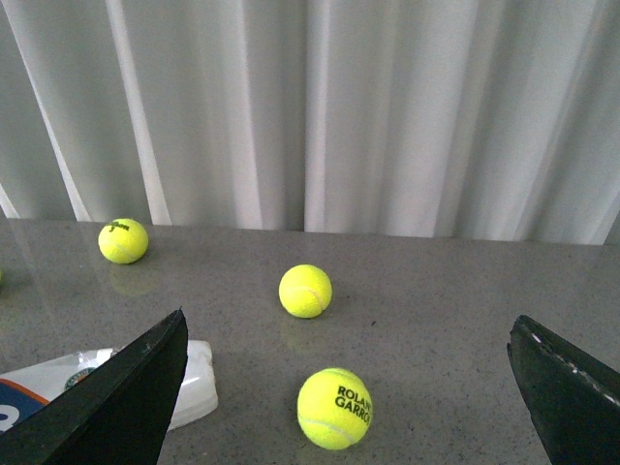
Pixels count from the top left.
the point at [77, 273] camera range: 57 centimeters
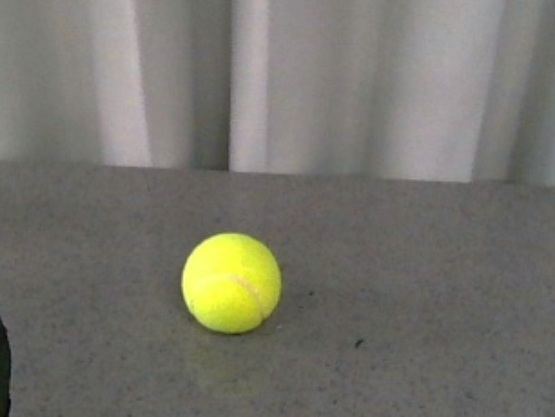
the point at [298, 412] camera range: 45 centimeters
